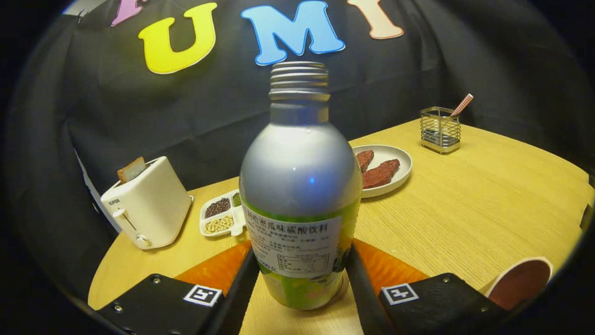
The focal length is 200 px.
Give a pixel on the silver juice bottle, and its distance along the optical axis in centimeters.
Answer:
[300,178], 7.9 centimeters

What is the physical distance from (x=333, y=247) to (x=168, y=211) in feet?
1.248

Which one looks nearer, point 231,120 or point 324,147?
point 324,147

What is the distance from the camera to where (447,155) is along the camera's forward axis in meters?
0.379

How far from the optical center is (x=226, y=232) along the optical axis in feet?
1.104

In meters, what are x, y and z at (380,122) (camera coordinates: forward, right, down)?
(0.752, 0.331, -0.206)

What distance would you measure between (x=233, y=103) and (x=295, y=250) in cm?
62.0

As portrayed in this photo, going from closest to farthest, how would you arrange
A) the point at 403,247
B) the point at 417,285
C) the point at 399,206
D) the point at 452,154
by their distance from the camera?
the point at 417,285 → the point at 403,247 → the point at 399,206 → the point at 452,154

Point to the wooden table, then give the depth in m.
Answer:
(472, 203), 0.244 m

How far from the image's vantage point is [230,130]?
2.063 feet

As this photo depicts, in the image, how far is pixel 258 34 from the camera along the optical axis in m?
0.547

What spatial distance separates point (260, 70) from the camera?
1.951ft

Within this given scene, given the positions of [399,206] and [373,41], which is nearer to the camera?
[399,206]

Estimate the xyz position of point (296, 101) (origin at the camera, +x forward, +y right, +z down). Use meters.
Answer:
(0.081, 0.000, -0.031)

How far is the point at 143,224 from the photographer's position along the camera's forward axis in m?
0.282

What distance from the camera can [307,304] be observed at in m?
0.125

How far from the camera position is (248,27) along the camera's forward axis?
0.530 metres

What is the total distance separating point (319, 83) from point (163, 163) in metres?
0.457

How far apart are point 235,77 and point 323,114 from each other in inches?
24.31
